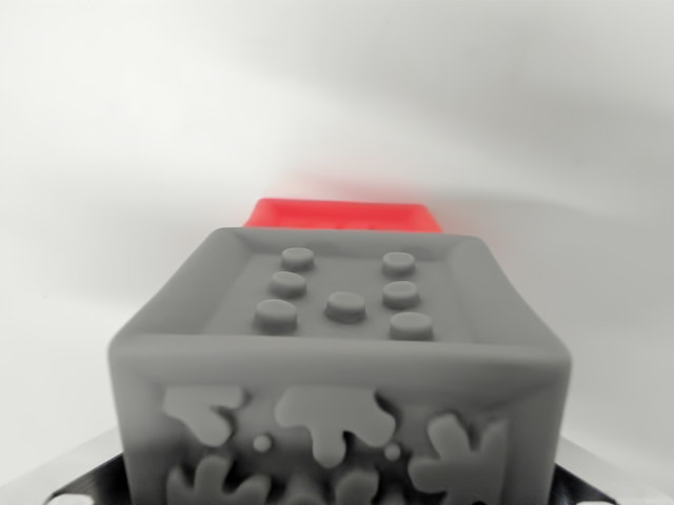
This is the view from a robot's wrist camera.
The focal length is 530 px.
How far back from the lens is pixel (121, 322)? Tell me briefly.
Close to 7.2 in.

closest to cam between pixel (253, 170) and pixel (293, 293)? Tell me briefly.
Looks like pixel (293, 293).

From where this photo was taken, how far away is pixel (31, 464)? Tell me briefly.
Roughly 7.9 in.

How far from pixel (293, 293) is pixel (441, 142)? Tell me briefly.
The distance is about 3.8 in.

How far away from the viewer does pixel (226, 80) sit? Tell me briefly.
It's roughly 6.4 in from the lens.

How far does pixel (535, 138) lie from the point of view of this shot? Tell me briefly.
Estimated at 6.5 in.

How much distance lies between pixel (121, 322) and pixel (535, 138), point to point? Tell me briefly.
It's about 5.9 in.

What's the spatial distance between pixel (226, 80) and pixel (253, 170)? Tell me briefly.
roughly 1.1 in

